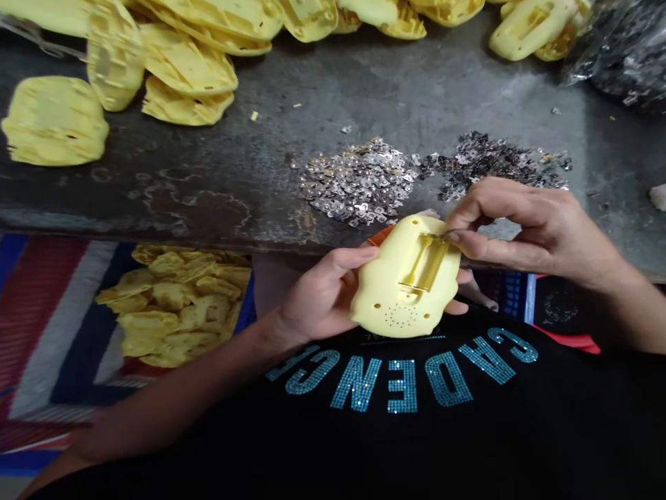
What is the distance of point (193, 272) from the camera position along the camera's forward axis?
835mm

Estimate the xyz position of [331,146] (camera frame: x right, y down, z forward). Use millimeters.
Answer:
(0, -157, 272)

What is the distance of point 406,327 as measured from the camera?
0.146m

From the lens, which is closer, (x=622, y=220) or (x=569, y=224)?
(x=569, y=224)

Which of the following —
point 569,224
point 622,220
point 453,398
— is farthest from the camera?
point 622,220

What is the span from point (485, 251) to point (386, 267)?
6.7 cm

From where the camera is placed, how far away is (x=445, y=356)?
140 millimetres

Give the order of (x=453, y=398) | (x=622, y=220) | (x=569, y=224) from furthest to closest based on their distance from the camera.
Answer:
(x=622, y=220)
(x=453, y=398)
(x=569, y=224)

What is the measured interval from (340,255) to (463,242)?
83mm

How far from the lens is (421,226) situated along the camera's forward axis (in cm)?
15.4

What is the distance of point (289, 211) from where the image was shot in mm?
274

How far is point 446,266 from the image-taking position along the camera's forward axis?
14.9 centimetres

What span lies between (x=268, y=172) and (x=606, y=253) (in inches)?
12.62

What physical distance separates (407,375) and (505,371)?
6.4 centimetres

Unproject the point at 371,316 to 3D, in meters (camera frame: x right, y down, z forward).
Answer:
(0.024, 0.058, 0.149)

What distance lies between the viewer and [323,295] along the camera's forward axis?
171 mm

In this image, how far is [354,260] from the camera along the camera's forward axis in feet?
0.506

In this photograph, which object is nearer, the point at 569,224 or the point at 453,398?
the point at 569,224

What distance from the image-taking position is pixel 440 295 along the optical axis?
149 mm

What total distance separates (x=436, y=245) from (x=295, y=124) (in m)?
0.253

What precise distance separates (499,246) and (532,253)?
2.1cm

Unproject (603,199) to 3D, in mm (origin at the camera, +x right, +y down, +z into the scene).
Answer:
(337, -88, 188)

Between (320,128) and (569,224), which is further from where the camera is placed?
(320,128)
